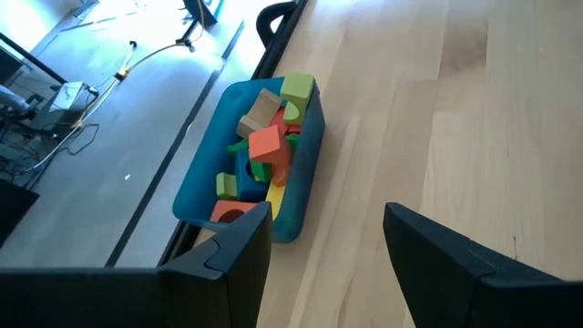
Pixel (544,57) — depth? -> 311 millimetres
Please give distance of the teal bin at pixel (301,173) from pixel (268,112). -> 101 millimetres
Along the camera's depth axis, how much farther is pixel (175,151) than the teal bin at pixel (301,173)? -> 1577 millimetres
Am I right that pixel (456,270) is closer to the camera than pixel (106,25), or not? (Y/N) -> Y
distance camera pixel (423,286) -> 78 millimetres
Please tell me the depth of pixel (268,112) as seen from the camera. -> 360 millimetres
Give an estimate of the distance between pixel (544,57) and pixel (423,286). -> 361 millimetres
